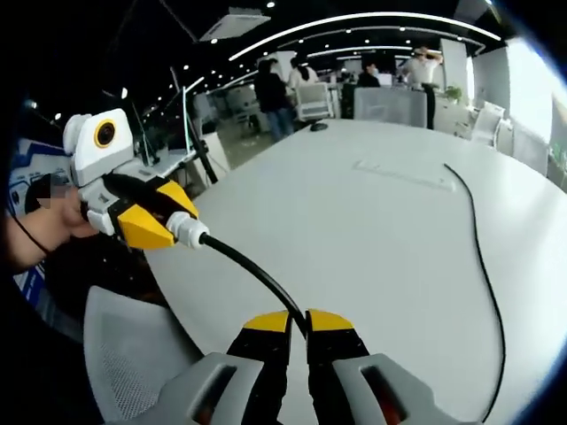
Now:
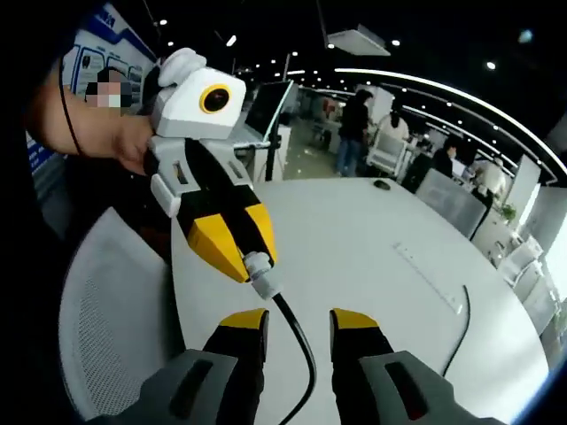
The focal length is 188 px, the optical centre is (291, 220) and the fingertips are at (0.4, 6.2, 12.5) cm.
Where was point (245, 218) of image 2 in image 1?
[159, 197]
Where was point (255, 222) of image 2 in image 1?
[168, 195]
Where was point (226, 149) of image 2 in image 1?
[134, 164]
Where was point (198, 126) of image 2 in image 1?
[104, 160]
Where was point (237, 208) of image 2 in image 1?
[152, 194]
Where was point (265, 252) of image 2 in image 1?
[182, 211]
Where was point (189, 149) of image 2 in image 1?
[106, 181]
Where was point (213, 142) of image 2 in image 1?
[122, 166]
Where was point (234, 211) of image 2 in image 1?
[149, 197]
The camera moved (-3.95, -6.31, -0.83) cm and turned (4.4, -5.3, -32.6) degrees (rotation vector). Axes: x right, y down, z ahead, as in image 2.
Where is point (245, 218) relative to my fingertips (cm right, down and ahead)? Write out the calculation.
Match in image 1: (159, 197)
Lens distortion: too large to triangulate
Depth ≈ 14.3 cm
Right of the camera = (x - centre x) × depth / focal length = (245 - 291) × 14.3 / 188 = -3.5 cm
Down from the camera = (y - centre y) × depth / focal length = (218 - 220) × 14.3 / 188 = -0.2 cm
Offset = (right, down, depth) - fingertips = (-3.5, -0.2, 14.3) - (0.4, 6.2, 12.5) = (-3.9, -6.4, 1.8) cm
Between the fingers? no
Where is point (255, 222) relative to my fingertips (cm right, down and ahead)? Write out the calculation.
Match in image 1: (168, 195)
Lens distortion: too large to triangulate
Depth ≈ 14.2 cm
Right of the camera = (x - centre x) × depth / focal length = (255 - 291) × 14.2 / 188 = -2.7 cm
Down from the camera = (y - centre y) × depth / focal length = (222 - 220) × 14.2 / 188 = 0.2 cm
Offset = (right, down, depth) - fingertips = (-2.7, 0.2, 14.2) - (0.4, 6.2, 12.5) = (-3.1, -6.0, 1.7) cm
Between the fingers? no
